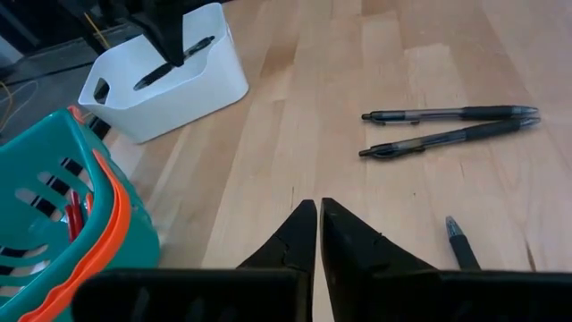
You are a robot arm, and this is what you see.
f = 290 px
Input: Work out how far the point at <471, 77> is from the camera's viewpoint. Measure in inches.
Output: 11 inches
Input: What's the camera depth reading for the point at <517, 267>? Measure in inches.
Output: 7 inches
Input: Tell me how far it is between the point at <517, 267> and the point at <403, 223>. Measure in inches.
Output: 3 inches
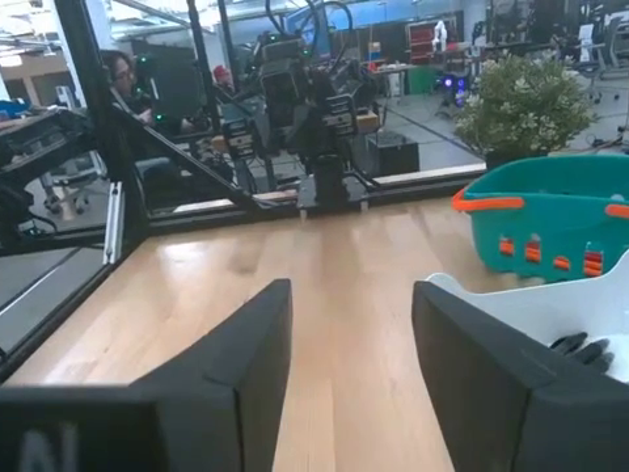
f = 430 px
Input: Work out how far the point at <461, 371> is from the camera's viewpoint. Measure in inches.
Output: 3 inches
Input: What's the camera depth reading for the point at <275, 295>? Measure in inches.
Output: 4 inches
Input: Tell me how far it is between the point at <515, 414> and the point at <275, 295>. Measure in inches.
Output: 2 inches
